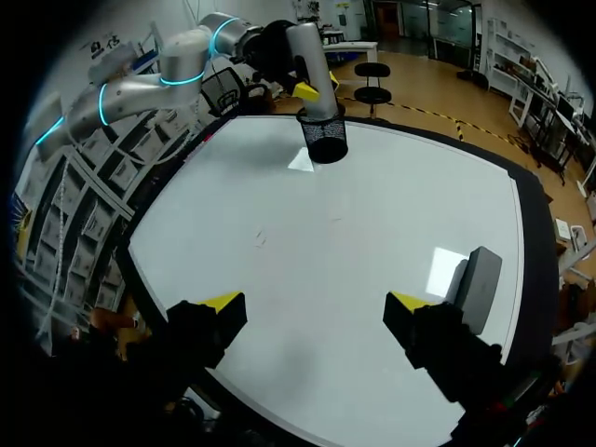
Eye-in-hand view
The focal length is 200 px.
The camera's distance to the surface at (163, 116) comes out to 1209 mm.
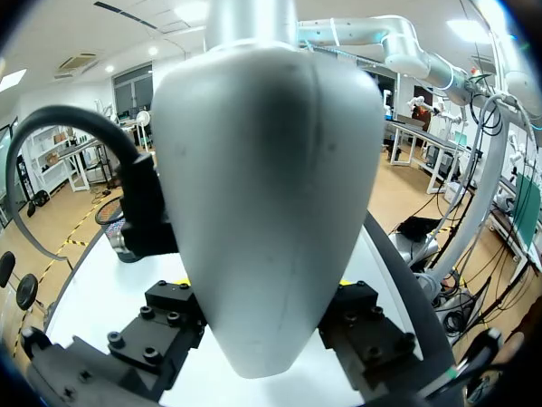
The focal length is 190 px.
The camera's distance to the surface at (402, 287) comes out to 234 mm.
